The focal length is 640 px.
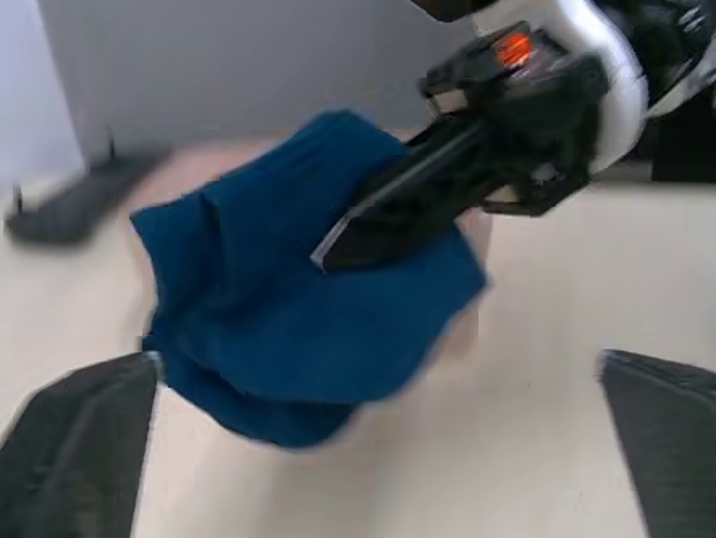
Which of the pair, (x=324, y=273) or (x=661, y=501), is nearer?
(x=661, y=501)

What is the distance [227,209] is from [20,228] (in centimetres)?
49.5

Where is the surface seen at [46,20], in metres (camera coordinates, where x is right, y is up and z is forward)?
(-0.395, 0.314, 0.799)

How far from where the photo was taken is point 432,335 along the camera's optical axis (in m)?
0.21

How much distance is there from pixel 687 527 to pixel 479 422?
0.27m

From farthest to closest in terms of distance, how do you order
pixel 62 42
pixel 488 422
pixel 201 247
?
pixel 62 42
pixel 488 422
pixel 201 247

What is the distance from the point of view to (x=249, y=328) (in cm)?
19.9

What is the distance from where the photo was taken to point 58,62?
822mm

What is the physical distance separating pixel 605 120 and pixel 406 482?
0.19 metres

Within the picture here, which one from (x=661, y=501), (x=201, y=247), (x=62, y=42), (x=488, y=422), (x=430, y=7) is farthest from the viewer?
(x=62, y=42)

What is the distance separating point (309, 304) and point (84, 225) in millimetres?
457

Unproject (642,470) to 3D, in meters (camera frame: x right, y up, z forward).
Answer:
(0.040, -0.029, 0.091)

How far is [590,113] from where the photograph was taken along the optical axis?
0.22 metres

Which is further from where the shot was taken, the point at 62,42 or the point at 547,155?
the point at 62,42

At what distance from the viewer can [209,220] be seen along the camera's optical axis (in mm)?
185

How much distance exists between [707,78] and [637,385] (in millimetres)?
207

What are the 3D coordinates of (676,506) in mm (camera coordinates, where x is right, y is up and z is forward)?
(41, -31, 82)

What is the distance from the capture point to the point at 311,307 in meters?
0.21

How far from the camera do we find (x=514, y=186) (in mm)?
229

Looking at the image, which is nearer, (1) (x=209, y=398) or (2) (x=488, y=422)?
(1) (x=209, y=398)

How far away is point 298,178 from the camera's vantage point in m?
0.20

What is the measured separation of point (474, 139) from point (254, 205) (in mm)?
78

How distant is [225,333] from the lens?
0.644 feet
